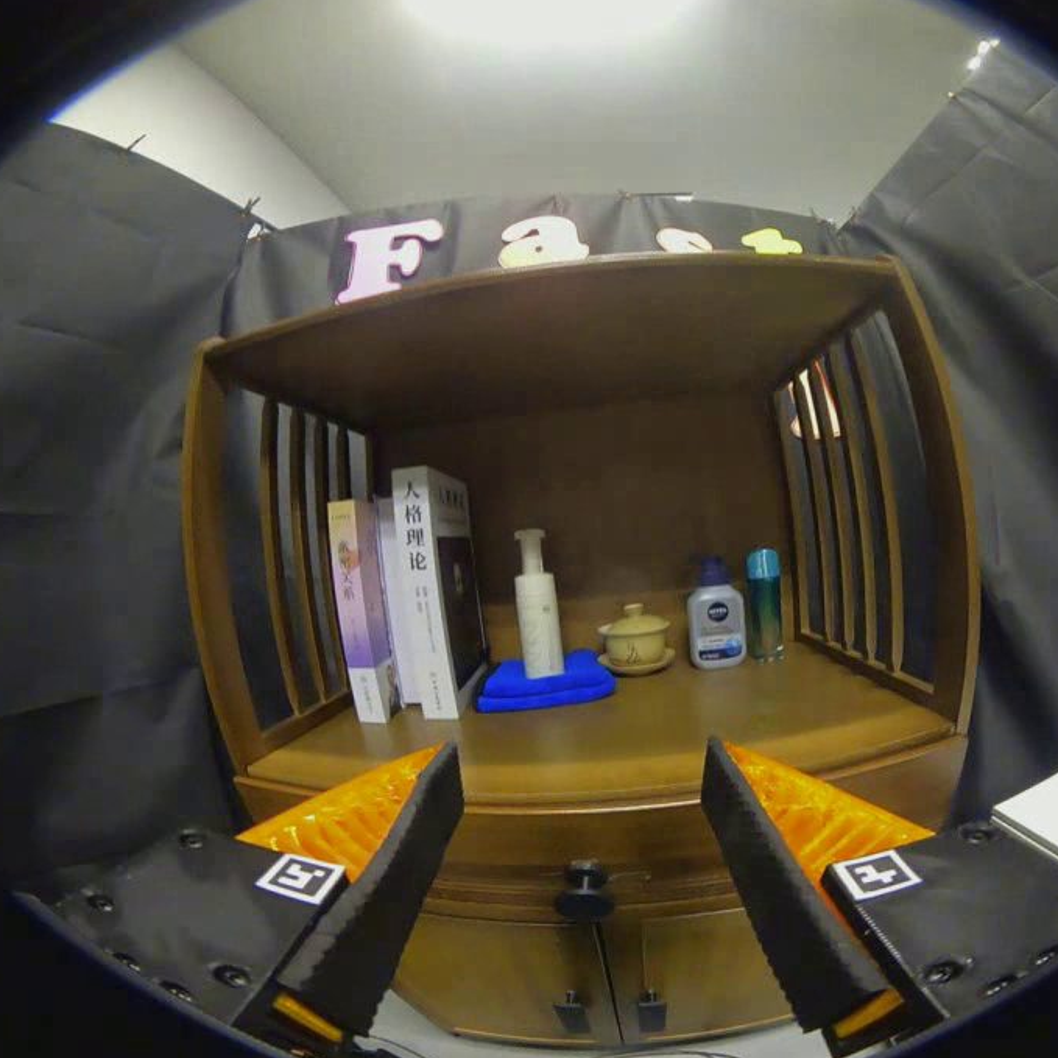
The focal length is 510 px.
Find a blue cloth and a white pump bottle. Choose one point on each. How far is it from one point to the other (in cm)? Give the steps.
Blue cloth: pixel (510, 694), depth ~ 46.3 cm
White pump bottle: pixel (538, 616), depth ~ 52.4 cm
Gap in the image plane ~ 8.1 cm
Depth gap = 52.4 - 46.3 = 6.1 cm
Straight-line distance = sqrt(gap in the image plane**2 + depth gap**2) = sqrt(8.1**2 + 6.1**2) = 10.1 cm
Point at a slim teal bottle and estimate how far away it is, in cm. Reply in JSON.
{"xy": [767, 603], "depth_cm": 53.2}
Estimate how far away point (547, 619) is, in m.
0.526
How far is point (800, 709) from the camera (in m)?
0.383
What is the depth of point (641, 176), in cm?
159.5
